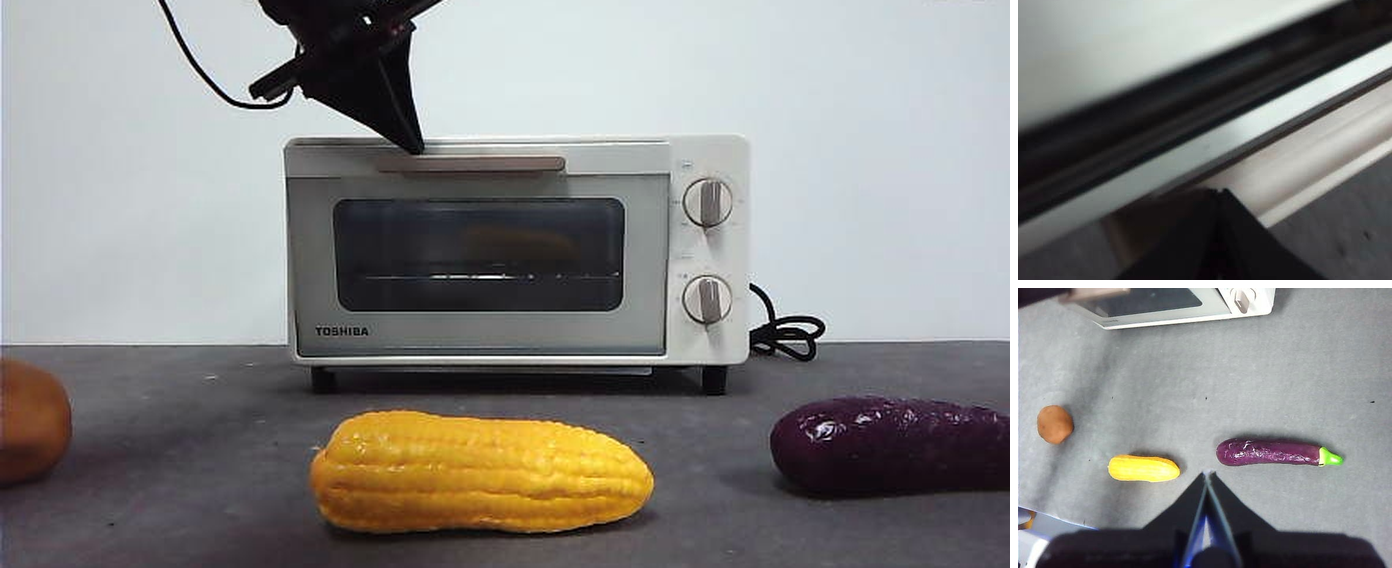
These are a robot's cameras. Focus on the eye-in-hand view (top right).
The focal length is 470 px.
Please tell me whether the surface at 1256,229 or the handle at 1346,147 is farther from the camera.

the handle at 1346,147

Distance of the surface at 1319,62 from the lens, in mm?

143 mm

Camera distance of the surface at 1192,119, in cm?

14.3 cm

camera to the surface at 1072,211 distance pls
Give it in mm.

100 mm

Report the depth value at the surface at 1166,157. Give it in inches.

4.1 in

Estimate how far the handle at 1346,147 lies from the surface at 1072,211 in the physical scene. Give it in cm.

10.6 cm

